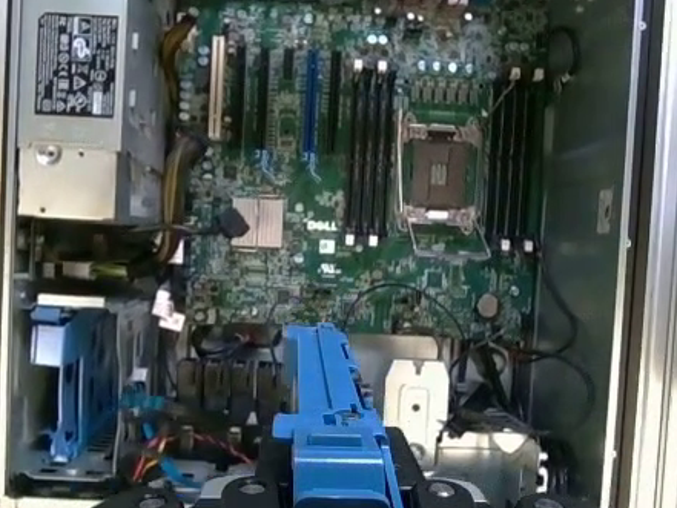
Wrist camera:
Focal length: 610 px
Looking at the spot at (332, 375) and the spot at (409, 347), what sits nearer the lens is the spot at (332, 375).
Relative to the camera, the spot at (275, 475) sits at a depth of 11.5 cm.
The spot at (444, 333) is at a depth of 54.9 cm.
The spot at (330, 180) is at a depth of 54.0 cm.
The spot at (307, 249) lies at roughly 53.8 cm from the camera.
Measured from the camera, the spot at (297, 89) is 53.5 cm away.
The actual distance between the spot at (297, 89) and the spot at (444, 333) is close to 25.3 cm.
